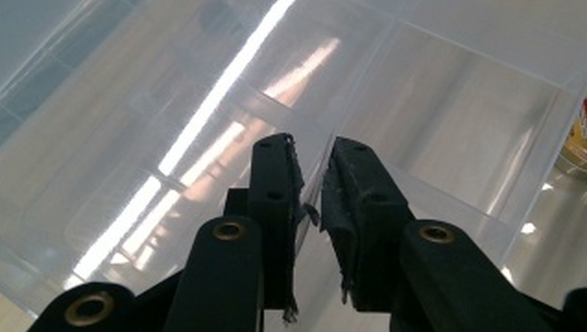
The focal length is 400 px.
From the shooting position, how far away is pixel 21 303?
0.933ft

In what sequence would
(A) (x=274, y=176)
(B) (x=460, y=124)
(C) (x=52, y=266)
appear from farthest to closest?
(B) (x=460, y=124)
(C) (x=52, y=266)
(A) (x=274, y=176)

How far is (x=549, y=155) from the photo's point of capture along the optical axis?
0.983 ft

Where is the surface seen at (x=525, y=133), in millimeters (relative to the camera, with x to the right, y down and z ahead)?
(175, -25, 308)

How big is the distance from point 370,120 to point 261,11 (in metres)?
0.130

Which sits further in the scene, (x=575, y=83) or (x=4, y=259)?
(x=575, y=83)

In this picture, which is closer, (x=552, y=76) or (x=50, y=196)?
(x=50, y=196)

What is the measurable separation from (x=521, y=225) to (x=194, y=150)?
0.236 metres

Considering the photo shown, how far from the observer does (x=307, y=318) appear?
27.4cm

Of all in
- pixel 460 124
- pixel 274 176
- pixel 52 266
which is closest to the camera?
pixel 274 176

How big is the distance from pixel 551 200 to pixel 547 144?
0.043 meters

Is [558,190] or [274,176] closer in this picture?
[274,176]

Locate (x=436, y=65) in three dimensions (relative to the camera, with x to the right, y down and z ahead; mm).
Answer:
(119, -84, 335)

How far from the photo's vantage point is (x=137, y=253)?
0.892ft

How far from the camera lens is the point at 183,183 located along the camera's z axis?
0.943ft

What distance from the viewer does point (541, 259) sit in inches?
10.88

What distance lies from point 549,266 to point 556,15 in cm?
20.9

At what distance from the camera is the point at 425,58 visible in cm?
33.8

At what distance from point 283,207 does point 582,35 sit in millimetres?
360

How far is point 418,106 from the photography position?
0.323m

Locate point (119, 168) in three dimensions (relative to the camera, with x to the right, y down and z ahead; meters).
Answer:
(-0.132, 0.002, 0.297)

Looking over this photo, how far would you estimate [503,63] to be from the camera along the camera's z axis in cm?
33.0

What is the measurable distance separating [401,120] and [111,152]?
0.227 metres
